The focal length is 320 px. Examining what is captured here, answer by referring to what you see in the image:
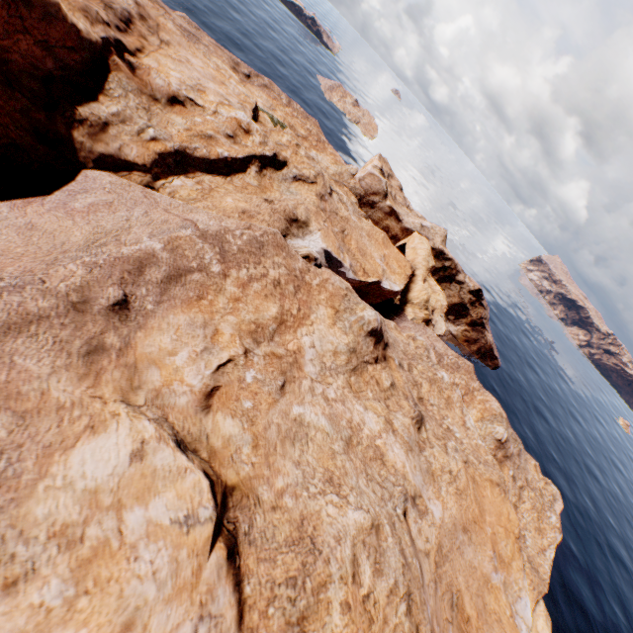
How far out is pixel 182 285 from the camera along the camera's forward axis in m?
18.1

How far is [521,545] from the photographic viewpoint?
3534 centimetres

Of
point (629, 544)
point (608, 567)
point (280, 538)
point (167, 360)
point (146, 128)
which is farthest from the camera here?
point (629, 544)

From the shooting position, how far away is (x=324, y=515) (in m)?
15.2

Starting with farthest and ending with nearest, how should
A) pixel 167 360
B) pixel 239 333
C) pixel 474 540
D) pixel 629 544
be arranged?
1. pixel 629 544
2. pixel 474 540
3. pixel 239 333
4. pixel 167 360

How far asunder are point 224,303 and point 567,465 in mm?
87513

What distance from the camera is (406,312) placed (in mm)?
49000

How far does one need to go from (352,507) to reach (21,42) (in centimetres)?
3199

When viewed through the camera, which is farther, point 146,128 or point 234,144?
point 234,144

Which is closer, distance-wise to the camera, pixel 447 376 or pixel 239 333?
pixel 239 333

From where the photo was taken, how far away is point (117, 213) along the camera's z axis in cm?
1994

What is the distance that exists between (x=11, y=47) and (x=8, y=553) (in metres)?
25.1

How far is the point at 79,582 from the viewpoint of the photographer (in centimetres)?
974

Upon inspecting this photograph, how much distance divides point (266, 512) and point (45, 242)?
57.6 ft

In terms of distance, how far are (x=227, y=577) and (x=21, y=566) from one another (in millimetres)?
6777

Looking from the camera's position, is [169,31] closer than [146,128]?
No

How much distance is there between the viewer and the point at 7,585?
8844mm

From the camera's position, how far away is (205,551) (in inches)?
477

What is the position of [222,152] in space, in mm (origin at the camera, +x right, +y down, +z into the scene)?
(-8948, -15508, 29984)

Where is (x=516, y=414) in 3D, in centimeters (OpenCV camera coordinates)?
(4295, 2110, 6788)

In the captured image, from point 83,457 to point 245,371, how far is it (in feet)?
29.5

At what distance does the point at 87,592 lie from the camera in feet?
31.9

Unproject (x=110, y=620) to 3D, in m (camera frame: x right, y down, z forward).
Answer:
(-6.34, 9.35, 9.73)
